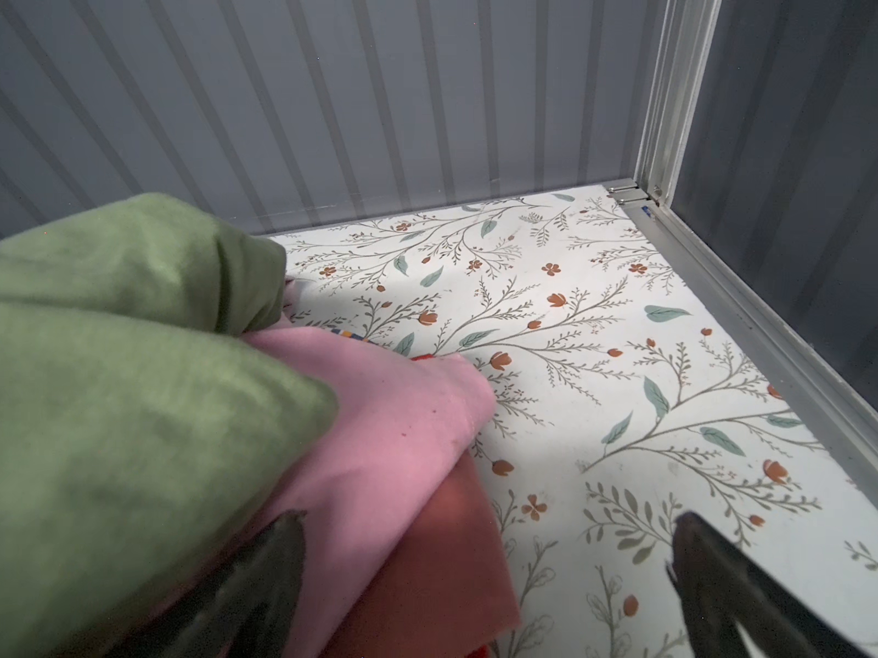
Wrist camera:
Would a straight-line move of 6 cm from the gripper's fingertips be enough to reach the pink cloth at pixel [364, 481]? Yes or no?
Yes
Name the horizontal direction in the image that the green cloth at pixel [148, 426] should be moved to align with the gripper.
Right
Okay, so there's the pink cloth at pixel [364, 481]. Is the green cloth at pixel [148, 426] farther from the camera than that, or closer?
Closer
